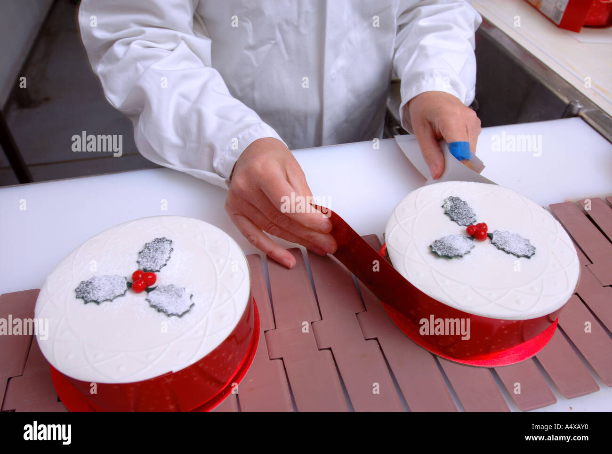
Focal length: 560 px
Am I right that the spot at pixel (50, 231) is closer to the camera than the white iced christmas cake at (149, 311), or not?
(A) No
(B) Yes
(A) No

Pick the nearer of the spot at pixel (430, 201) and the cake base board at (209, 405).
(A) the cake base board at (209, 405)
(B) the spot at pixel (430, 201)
(A) the cake base board at (209, 405)

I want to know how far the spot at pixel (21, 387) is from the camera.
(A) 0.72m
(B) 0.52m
(B) 0.52m

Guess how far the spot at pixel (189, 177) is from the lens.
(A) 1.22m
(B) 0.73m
(B) 0.73m

